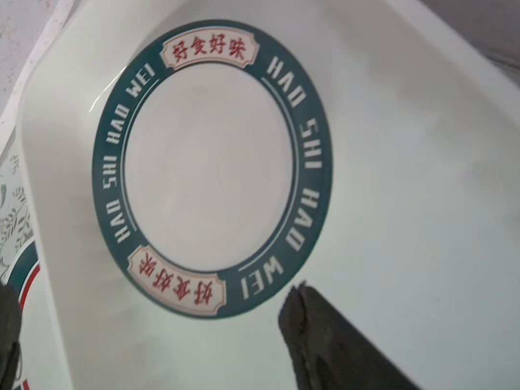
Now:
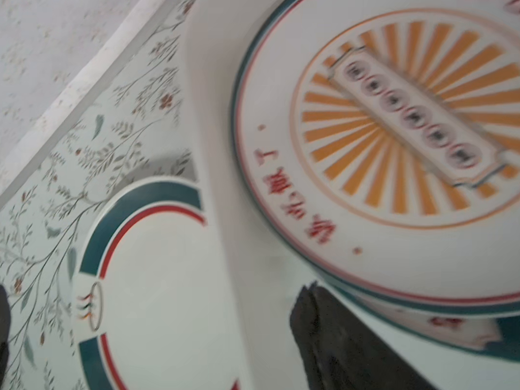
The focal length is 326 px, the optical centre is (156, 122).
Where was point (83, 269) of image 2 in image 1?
hidden
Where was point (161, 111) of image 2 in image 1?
hidden
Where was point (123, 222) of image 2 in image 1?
[27, 277]
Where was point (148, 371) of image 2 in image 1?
out of view
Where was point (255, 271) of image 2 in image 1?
[95, 296]
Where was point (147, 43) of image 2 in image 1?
hidden
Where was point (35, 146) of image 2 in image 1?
out of view
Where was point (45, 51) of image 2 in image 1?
out of view
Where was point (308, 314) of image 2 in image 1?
on the gripper
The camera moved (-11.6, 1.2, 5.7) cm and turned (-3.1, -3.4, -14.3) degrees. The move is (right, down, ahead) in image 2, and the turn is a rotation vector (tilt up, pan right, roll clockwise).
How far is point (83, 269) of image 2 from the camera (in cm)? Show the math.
Match in image 1: hidden, so can't triangulate
Depth by eye ≈ 30.2 cm
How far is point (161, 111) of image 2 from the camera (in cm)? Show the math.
Match in image 1: hidden, so can't triangulate
Depth by eye ≈ 32.2 cm
